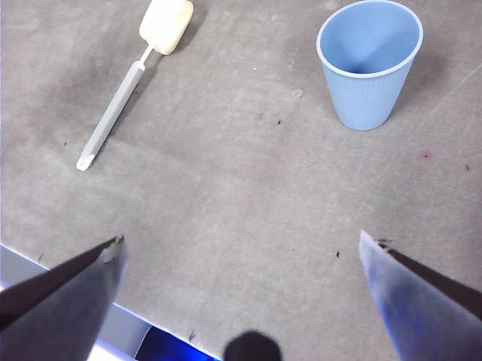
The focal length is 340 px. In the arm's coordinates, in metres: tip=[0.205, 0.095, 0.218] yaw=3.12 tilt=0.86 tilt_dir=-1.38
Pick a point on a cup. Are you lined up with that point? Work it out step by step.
Cup: at (369, 43)
Spot straight below the gripper: (296, 307)
Error right in the picture ~ 0.091 m
Error up in the picture ~ 0.234 m
Picture right, in the arm's axes = (cos(yaw), sin(yaw)) = (cos(3.12), sin(3.12)) = (-1.000, 0.022)
Picture up, in the arm's axes = (-sin(yaw), cos(yaw)) = (-0.022, -1.000)
Move = error right * picture right + error up * picture up = 0.091 * (-1.000, 0.022) + 0.234 * (-0.022, -1.000) = (-0.096, -0.232) m
Goal = tip + move = (0.205, 0.095) + (-0.096, -0.232) = (0.109, -0.137) m
Distance to move = sqrt((-0.096)**2 + (-0.232)**2) = 0.251 m
Lined up (within 0.02 m)? 0.251 >= 0.02, so no
